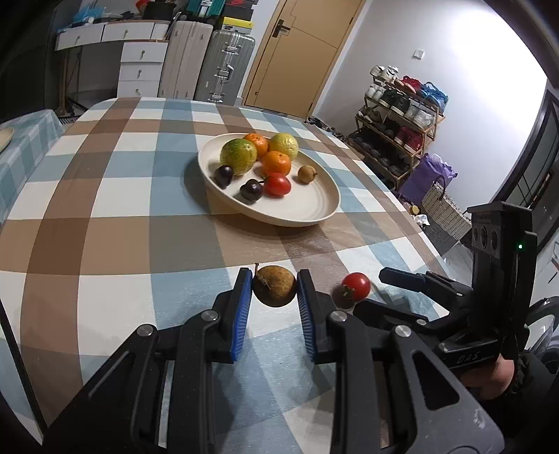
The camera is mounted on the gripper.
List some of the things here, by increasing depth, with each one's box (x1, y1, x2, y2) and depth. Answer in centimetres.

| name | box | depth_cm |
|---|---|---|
| red cherry tomato | [342, 272, 371, 302] | 18.3 |
| dark purple grape | [214, 165, 233, 189] | 23.4 |
| dark purple grape | [240, 179, 263, 202] | 23.6 |
| green orange citrus fruit | [220, 139, 257, 176] | 24.1 |
| red cherry tomato | [264, 173, 291, 197] | 25.7 |
| orange tangerine | [262, 151, 291, 176] | 28.2 |
| white plate | [198, 133, 341, 227] | 29.5 |
| orange tangerine | [244, 133, 268, 160] | 30.4 |
| silver suitcase | [159, 21, 213, 100] | 109.7 |
| purple bag | [399, 153, 458, 206] | 112.6 |
| silver suitcase | [194, 30, 255, 105] | 122.6 |
| wooden shoe rack | [350, 76, 445, 190] | 125.0 |

